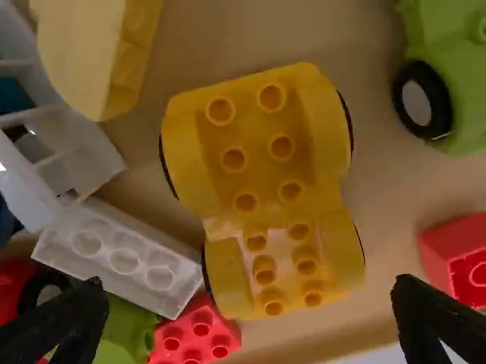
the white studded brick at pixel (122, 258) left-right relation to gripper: Left
